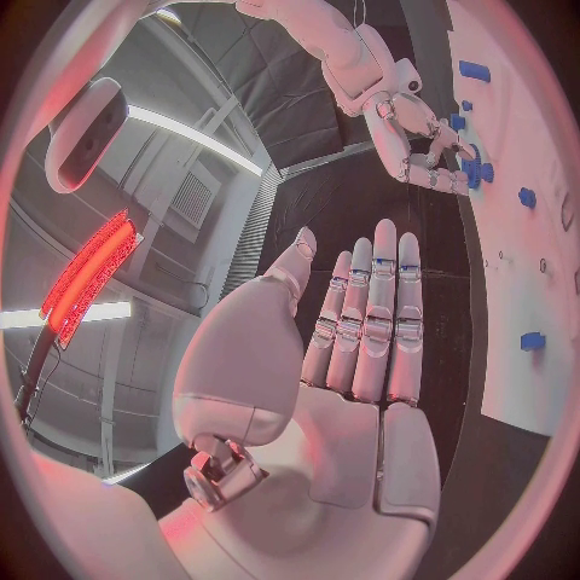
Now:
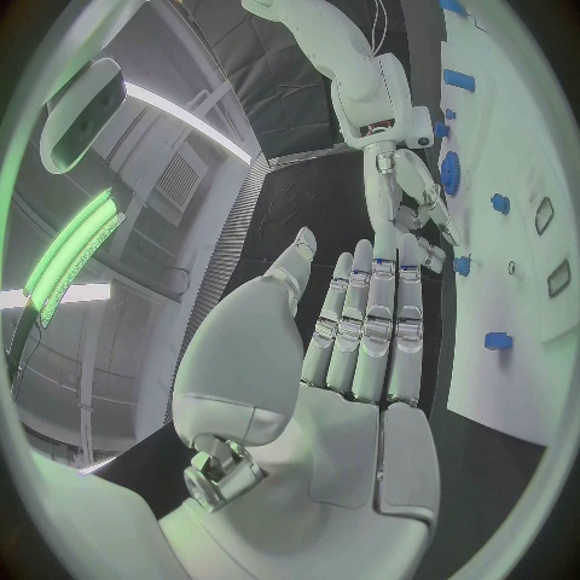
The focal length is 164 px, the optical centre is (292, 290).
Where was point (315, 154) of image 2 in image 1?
[326, 159]
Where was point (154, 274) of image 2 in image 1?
[173, 291]
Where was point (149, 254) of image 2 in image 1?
[167, 271]
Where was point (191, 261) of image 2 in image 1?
[209, 276]
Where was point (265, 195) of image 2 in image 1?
[278, 205]
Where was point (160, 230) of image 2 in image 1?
[177, 247]
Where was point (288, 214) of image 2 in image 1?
[303, 222]
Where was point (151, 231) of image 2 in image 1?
[169, 249]
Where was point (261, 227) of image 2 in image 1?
[277, 238]
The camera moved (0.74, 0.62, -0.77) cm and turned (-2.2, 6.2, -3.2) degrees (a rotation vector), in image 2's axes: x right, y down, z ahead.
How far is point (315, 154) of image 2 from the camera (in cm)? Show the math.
Same point in image 1: (326, 159)
Lens distortion: too large to triangulate
Depth ≈ 113.7 cm
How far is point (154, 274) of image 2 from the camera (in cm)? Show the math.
Same point in image 1: (173, 291)
Lens distortion: too large to triangulate
Depth ≈ 167.1 cm
